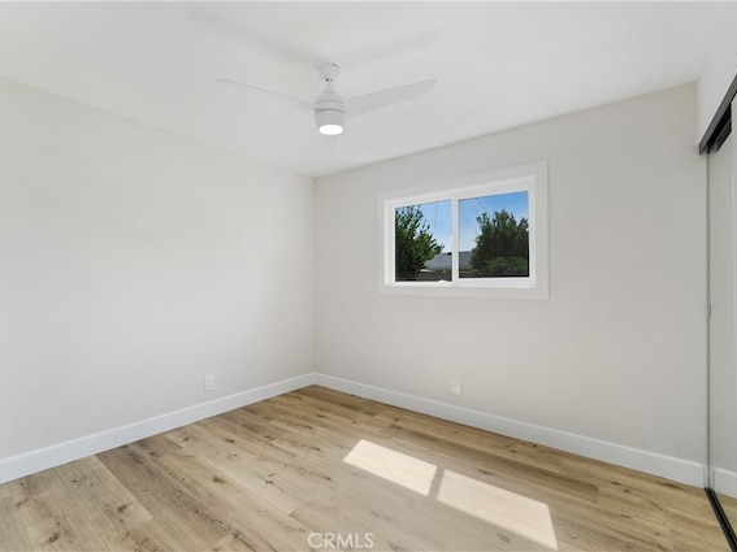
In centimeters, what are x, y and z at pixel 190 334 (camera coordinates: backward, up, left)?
(-308, -50, 152)

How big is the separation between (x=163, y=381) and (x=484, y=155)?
318 centimetres

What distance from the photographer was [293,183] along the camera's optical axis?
13.0 ft

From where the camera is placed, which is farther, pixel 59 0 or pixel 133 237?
pixel 133 237

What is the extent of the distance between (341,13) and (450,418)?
2932mm

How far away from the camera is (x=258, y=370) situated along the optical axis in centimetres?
360

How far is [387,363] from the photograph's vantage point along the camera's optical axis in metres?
3.55

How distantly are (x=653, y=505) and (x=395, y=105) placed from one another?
278 cm

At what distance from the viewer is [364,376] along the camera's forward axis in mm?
3733

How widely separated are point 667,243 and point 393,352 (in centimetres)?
228

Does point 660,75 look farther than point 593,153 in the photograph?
No

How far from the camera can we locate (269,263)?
12.3 ft

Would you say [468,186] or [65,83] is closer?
[65,83]

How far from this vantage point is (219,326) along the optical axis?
328 cm

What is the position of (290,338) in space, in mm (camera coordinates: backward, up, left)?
(-3936, -682, 850)

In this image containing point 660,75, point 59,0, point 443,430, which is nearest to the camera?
point 59,0

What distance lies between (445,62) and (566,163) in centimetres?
120

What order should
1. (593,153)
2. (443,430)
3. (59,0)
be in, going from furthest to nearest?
(443,430)
(593,153)
(59,0)

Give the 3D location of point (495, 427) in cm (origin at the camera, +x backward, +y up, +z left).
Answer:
(-283, -120, -101)

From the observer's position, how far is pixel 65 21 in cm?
169

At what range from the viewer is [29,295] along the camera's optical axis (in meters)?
2.27

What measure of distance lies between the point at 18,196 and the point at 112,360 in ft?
3.95

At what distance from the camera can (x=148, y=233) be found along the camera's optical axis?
111 inches
